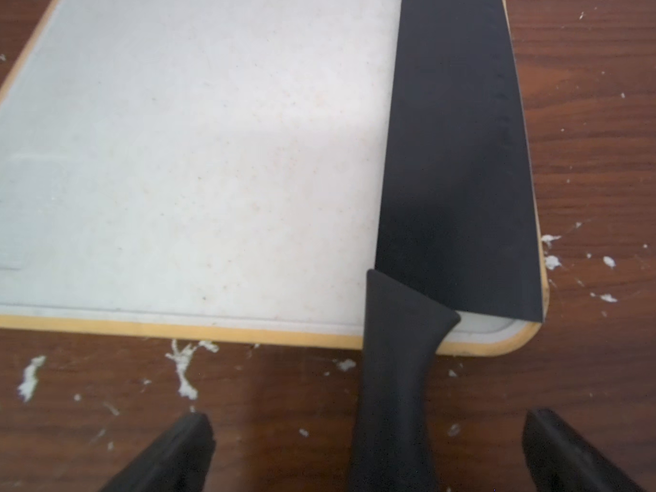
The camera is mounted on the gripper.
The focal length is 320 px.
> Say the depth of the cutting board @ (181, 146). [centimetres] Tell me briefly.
About 16.1 centimetres.
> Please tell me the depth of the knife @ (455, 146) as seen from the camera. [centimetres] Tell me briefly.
Looks like 14.8 centimetres.
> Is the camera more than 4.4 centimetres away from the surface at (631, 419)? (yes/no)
Yes.
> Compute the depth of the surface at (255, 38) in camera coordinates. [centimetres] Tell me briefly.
Depth: 18.4 centimetres.
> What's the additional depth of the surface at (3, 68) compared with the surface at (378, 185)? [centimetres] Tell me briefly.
4.8 centimetres behind.
